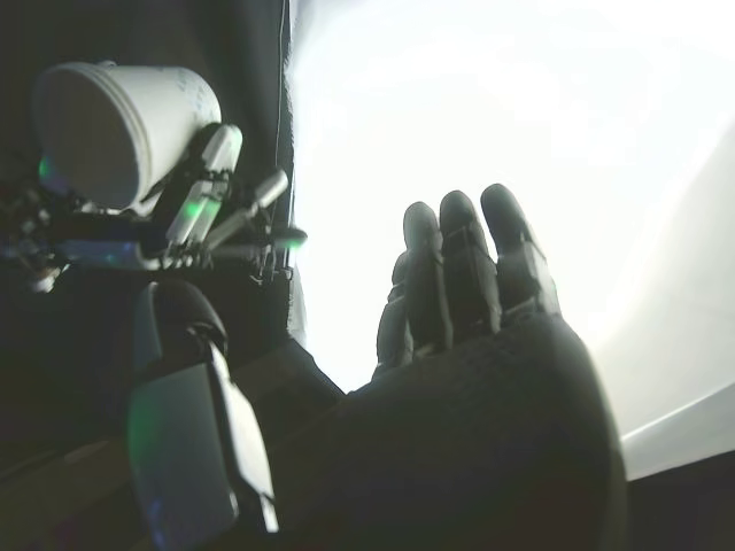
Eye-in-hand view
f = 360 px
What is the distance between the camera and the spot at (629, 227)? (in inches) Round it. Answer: About 11 inches.
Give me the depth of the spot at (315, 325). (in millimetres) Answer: Around 729 millimetres.
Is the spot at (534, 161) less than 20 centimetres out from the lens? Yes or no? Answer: no
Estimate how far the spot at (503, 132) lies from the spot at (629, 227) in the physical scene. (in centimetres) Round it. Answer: roughly 13 centimetres
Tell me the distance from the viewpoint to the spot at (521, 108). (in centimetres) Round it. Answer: 29 centimetres.
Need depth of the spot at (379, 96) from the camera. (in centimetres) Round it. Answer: It's 38 centimetres away.
